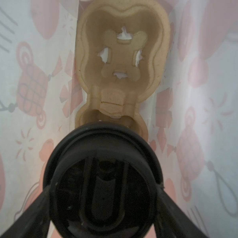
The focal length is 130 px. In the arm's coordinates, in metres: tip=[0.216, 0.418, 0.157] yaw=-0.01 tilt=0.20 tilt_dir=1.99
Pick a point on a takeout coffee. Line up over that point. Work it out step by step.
Takeout coffee: pixel (102, 142)
Going straight down, the gripper lands at: (99, 191)
Error right in the picture ≈ 0.003 m
Error up in the picture ≈ 0.037 m
Picture right, in the arm's axes = (cos(yaw), sin(yaw)) = (cos(-0.01), sin(-0.01)) = (1.000, -0.010)
Picture up, in the arm's axes = (-sin(yaw), cos(yaw)) = (0.010, 1.000)
Move = error right × picture right + error up × picture up = 0.003 × (1.000, -0.010) + 0.037 × (0.010, 1.000) = (0.003, 0.037) m
Goal = tip + move = (0.216, 0.418) + (0.003, 0.037) = (0.219, 0.455) m
Distance to move = √(0.003² + 0.037²) = 0.037 m
Lined up before moving (within 0.02 m)? 0.037 ≥ 0.02, so no
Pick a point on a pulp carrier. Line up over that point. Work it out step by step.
Pulp carrier: pixel (124, 27)
Going straight down, the gripper lands at: (99, 191)
Error right in the picture ≈ 0.022 m
Error up in the picture ≈ 0.128 m
Picture right, in the arm's axes = (cos(yaw), sin(yaw)) = (cos(-0.01), sin(-0.01)) = (1.000, -0.010)
Picture up, in the arm's axes = (-sin(yaw), cos(yaw)) = (0.010, 1.000)
Move = error right × picture right + error up × picture up = 0.022 × (1.000, -0.010) + 0.128 × (0.010, 1.000) = (0.023, 0.128) m
Goal = tip + move = (0.216, 0.418) + (0.023, 0.128) = (0.239, 0.546) m
Distance to move = √(0.023² + 0.128²) = 0.130 m
Lined up before moving (within 0.02 m)? 0.130 ≥ 0.02, so no
